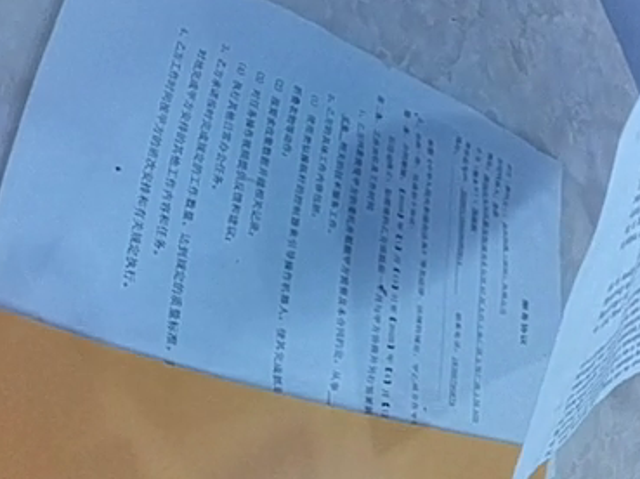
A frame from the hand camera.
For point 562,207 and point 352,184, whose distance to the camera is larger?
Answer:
point 562,207
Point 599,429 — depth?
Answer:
around 34.9 cm
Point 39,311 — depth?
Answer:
around 17.5 cm
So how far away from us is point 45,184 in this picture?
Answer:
around 18.2 cm
